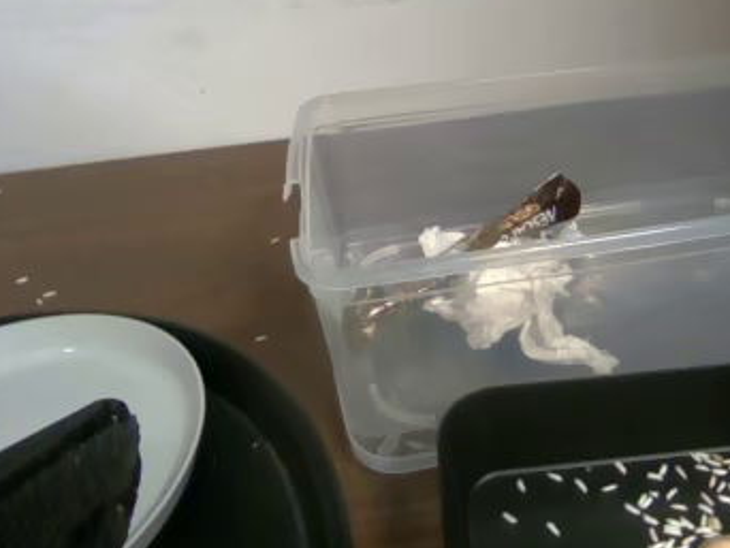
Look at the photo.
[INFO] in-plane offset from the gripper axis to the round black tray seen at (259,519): 8.4 cm to the left, then 16.8 cm down
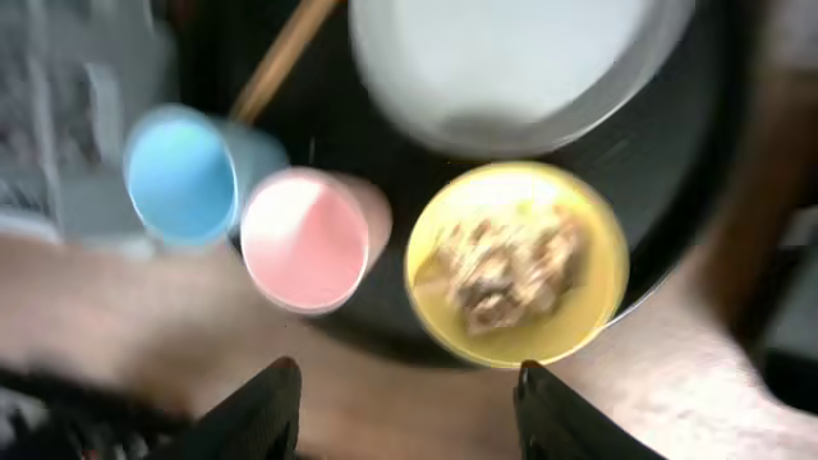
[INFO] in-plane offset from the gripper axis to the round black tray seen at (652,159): 15.2 cm to the right, then 0.5 cm up
